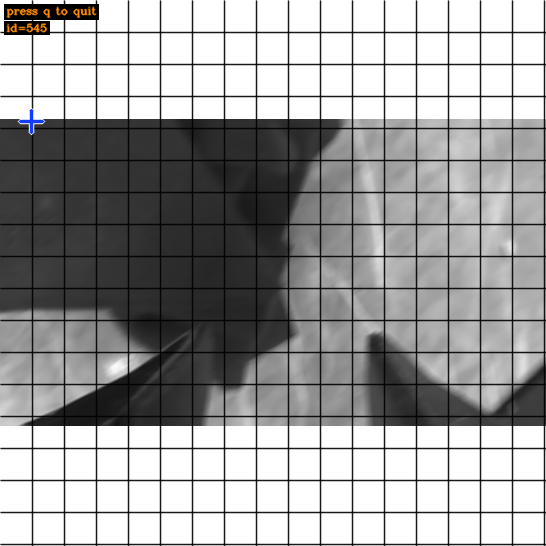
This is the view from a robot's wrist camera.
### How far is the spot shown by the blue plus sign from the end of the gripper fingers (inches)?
3.5

